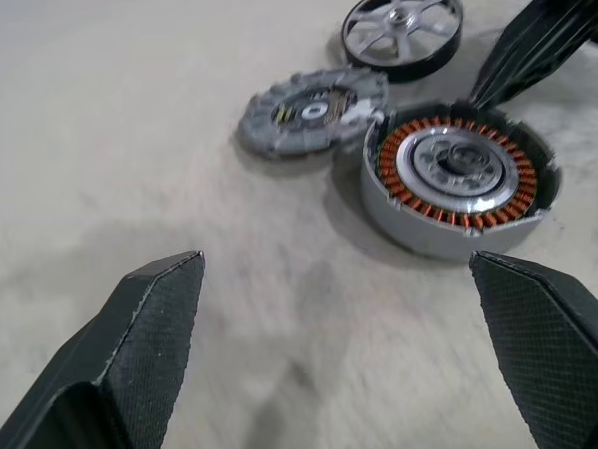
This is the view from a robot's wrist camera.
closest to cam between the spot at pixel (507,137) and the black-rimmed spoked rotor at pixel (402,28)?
That would be the spot at pixel (507,137).
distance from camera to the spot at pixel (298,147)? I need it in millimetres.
Close to 209 mm.
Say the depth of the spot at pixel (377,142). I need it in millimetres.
About 213 mm from the camera.
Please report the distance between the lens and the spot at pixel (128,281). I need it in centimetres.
I'd say 7.6 cm.
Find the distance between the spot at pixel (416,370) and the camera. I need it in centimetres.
16.0 cm or so.
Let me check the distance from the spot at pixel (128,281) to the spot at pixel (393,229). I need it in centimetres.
Looks like 13.8 cm.
